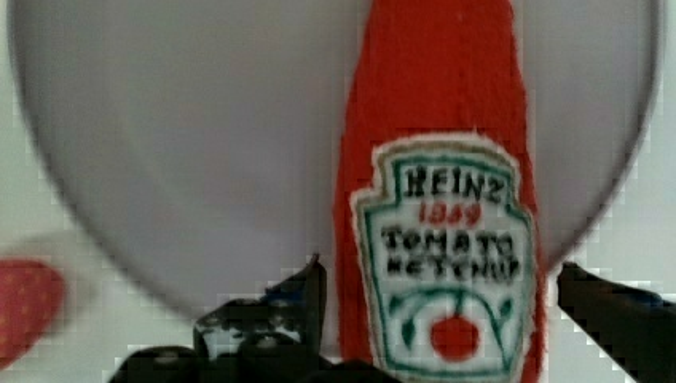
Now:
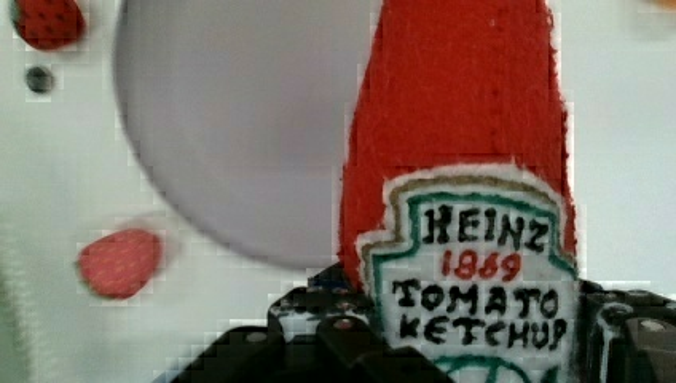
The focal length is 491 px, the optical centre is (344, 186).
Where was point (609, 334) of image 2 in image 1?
on the gripper
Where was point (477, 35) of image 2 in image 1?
moved
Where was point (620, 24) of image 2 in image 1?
out of view
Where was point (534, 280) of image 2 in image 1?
moved
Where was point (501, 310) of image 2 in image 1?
moved
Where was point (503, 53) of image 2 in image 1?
moved
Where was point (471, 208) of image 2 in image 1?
moved
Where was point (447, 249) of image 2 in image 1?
moved
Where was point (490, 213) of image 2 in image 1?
moved
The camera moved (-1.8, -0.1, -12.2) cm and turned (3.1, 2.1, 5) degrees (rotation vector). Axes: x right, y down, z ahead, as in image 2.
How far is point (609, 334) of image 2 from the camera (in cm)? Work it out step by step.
Same point in image 1: it moves with the camera, so can't triangulate
Depth ≈ 11.4 cm
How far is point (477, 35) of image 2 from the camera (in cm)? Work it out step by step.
Same point in image 1: it moved, so can't triangulate
Depth ≈ 13.2 cm
